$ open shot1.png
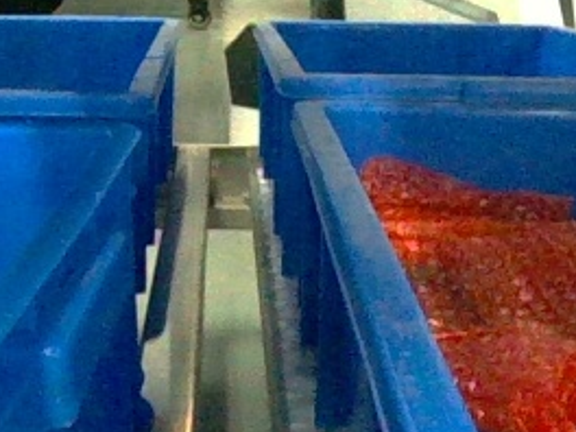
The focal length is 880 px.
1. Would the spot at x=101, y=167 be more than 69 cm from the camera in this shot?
no
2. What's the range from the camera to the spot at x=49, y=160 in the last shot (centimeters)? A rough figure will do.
45
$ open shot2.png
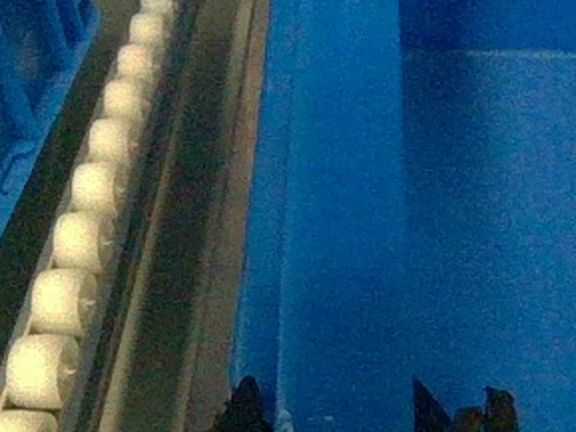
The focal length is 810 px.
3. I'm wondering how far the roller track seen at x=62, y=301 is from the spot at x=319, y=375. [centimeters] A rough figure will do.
28
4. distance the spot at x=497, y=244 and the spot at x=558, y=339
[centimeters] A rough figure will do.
4
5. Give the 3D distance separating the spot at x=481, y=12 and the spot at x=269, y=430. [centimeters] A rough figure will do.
27
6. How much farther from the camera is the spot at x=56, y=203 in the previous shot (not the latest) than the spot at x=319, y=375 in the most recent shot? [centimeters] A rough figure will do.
37
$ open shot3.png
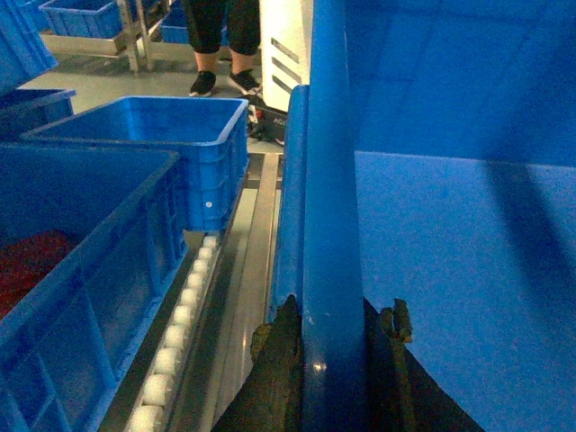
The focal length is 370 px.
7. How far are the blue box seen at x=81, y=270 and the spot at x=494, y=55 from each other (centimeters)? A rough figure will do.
35
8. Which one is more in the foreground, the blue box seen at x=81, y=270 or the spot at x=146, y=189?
blue box seen at x=81, y=270
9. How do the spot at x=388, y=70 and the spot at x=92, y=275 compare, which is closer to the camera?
spot at x=388, y=70
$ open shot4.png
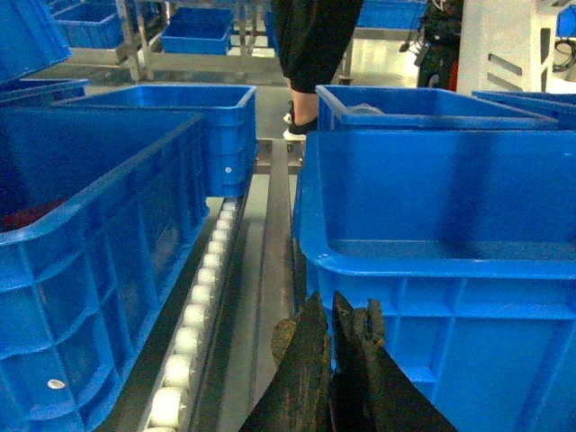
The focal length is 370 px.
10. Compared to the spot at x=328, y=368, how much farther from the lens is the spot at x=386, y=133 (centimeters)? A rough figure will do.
39
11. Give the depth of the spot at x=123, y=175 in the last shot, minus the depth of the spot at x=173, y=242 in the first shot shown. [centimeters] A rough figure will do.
-43
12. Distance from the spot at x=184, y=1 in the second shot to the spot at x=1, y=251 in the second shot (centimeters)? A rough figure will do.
22
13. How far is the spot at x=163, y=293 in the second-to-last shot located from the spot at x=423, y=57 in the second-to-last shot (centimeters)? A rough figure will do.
41
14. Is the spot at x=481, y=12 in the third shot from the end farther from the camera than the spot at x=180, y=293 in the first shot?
no
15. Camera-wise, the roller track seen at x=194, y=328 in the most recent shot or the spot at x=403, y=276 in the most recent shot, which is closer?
spot at x=403, y=276 in the most recent shot
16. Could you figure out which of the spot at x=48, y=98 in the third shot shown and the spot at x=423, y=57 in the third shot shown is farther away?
spot at x=48, y=98 in the third shot shown
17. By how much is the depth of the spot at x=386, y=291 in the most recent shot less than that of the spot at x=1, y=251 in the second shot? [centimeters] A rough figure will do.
23
